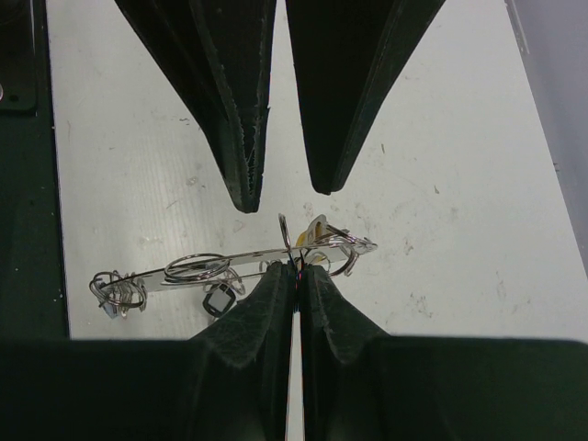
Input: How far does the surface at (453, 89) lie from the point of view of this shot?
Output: approximately 22.7 in
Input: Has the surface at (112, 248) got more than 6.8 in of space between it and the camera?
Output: yes
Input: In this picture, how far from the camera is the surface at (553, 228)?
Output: approximately 23.9 in
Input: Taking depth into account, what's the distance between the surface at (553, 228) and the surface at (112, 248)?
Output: approximately 24.4 in
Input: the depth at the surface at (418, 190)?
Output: approximately 19.6 in
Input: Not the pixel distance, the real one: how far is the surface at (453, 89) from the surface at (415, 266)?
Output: approximately 11.2 in
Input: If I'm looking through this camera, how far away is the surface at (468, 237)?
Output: approximately 20.4 in
